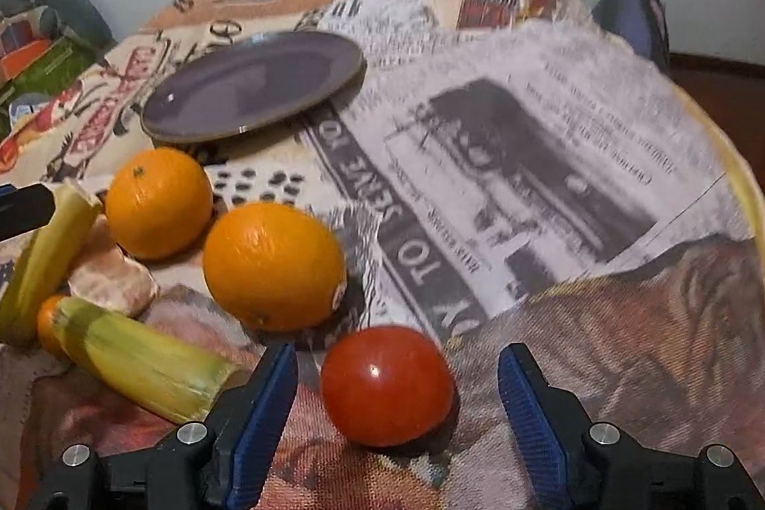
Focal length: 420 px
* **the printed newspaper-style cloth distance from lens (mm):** 226
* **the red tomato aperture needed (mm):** 45
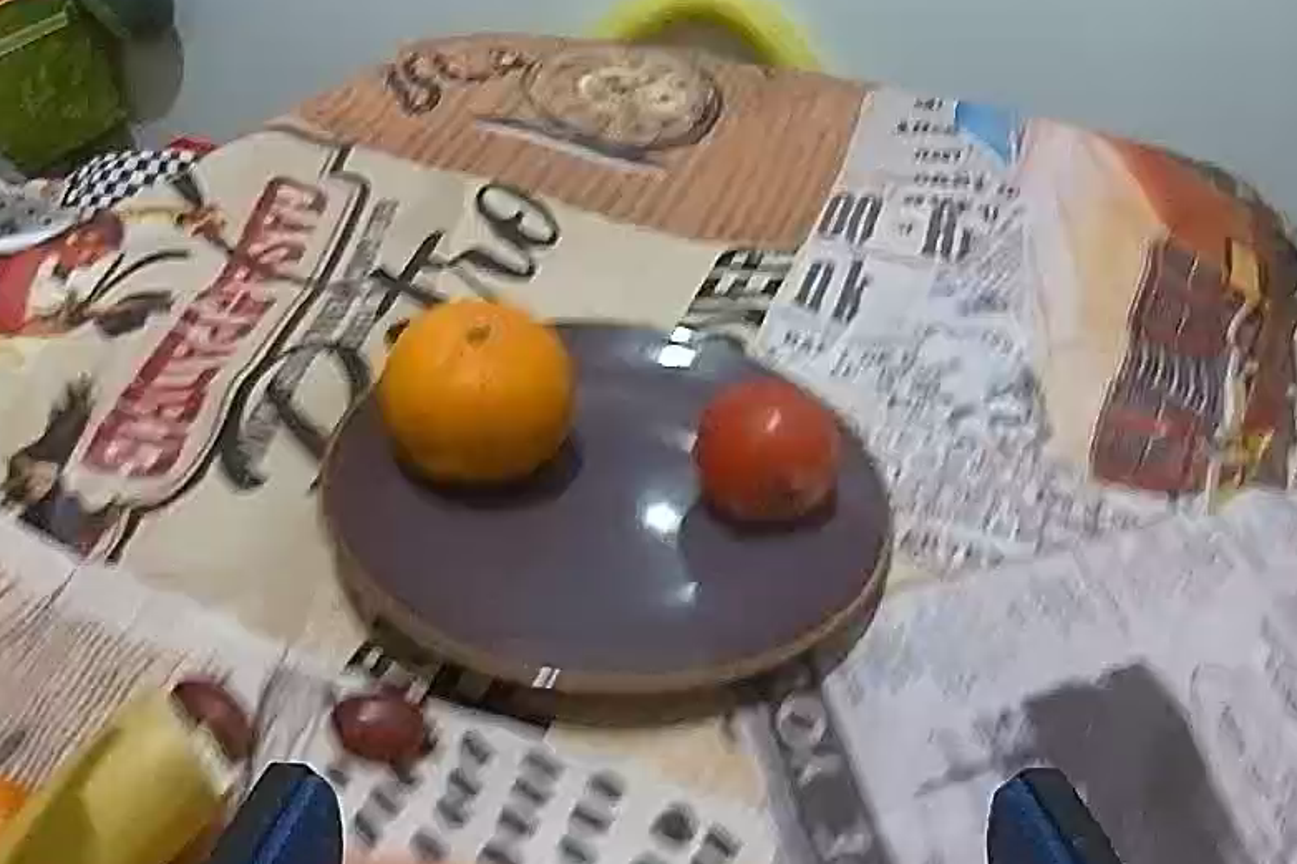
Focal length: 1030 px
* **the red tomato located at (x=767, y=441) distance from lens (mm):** 334
